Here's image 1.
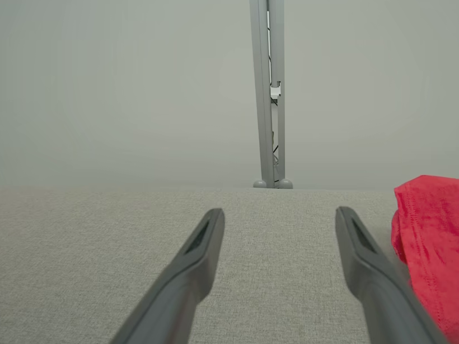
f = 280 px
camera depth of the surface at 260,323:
232 mm
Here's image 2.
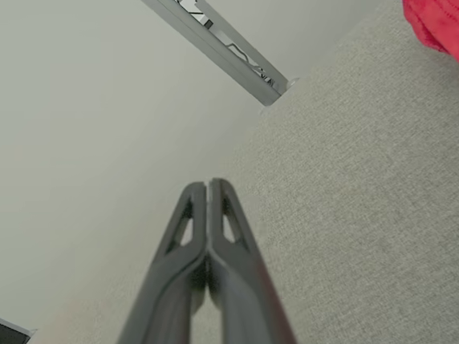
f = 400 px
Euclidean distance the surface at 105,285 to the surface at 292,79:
497 mm
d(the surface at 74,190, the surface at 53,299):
407 mm
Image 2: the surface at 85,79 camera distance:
740 mm
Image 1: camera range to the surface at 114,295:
285 mm
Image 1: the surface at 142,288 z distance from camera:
287 mm
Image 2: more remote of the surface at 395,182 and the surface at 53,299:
the surface at 53,299
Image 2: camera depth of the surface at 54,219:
930 mm
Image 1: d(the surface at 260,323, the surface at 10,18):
942 mm
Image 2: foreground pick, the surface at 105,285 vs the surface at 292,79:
the surface at 105,285
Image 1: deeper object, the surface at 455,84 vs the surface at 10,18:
the surface at 10,18
